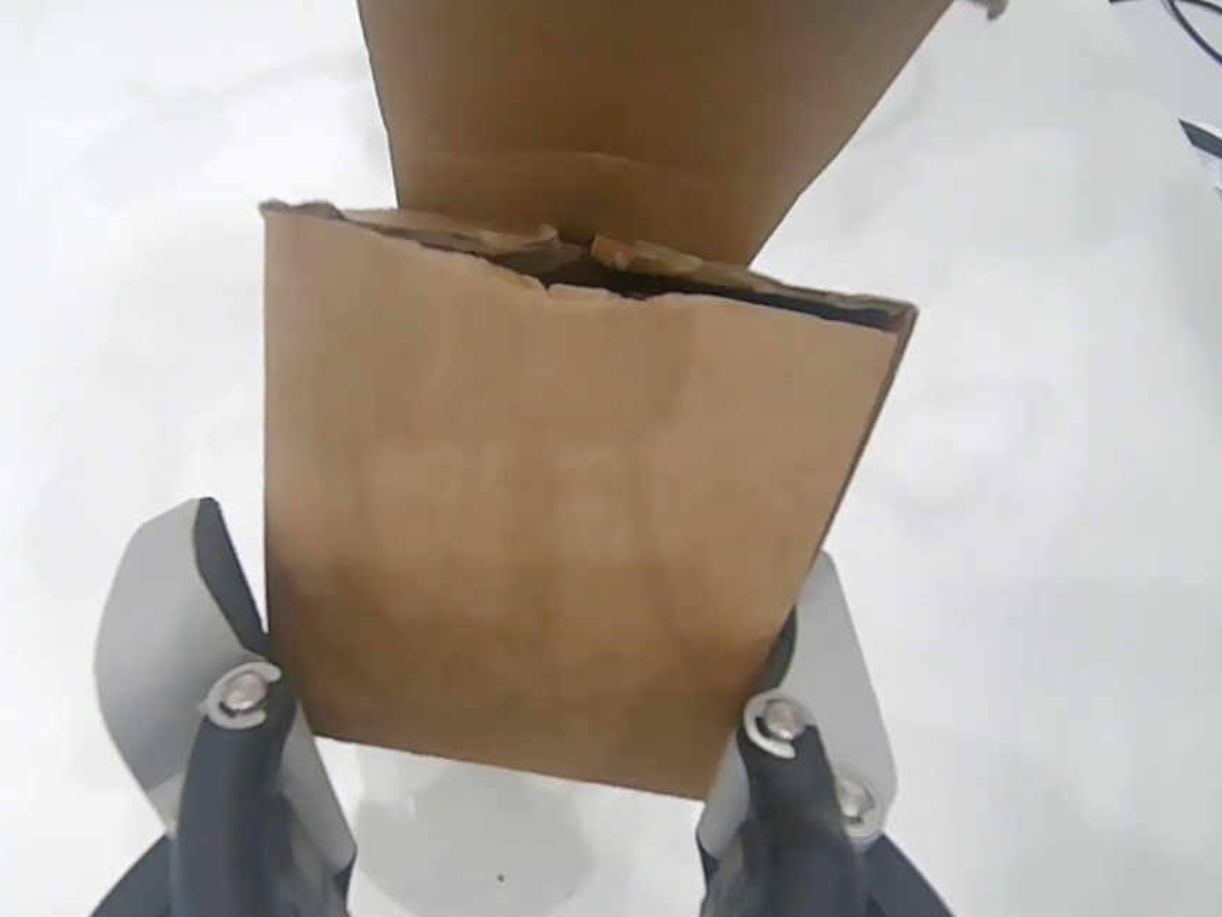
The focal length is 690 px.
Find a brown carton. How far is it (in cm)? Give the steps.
Pixel: (561, 450)
Endpoints: (266, 272), (884, 392)
Apparent span = √((884 − 266)² + (392 − 272)²) = 630 px
True span ≈ 7.7 cm
Distance from the camera = focal length × true span / apparent span = 690 × 7.7 / 630 = 8.4 cm
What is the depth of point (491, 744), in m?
0.11
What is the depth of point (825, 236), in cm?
23.1
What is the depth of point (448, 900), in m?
0.17
